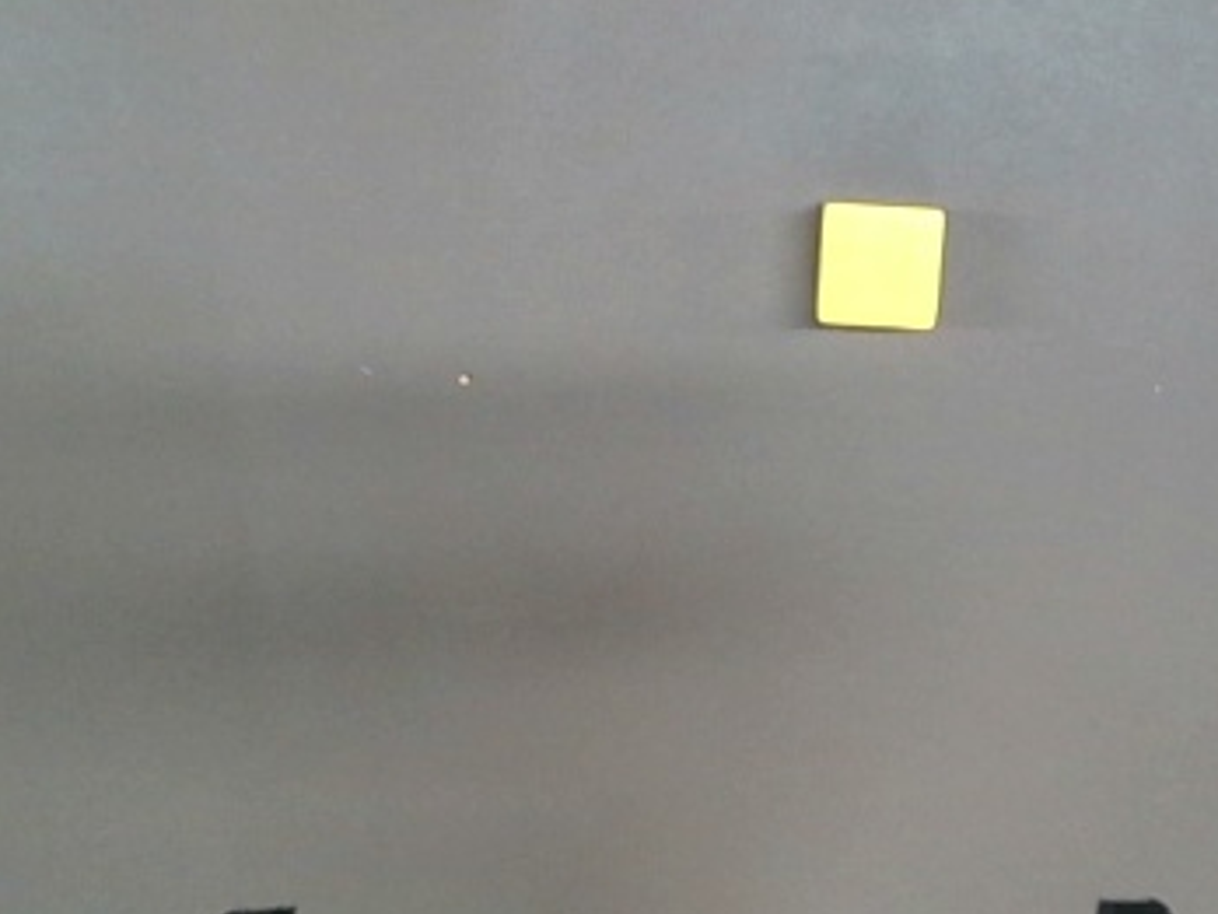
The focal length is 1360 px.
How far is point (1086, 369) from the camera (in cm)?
60.7
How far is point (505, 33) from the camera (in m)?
0.58
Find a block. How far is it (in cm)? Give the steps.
Location: (880, 267)
Edge pixels: (876, 331), (884, 205)
Size in the image = sqrt((884 - 876)**2 + (331 - 205)**2) = 126 px
Actual size ~ 5.2 cm
Distance from the camera = focal length * actual size / size in the image = 1360 * 5.2 / 126 = 56.1 cm
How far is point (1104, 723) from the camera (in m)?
0.64
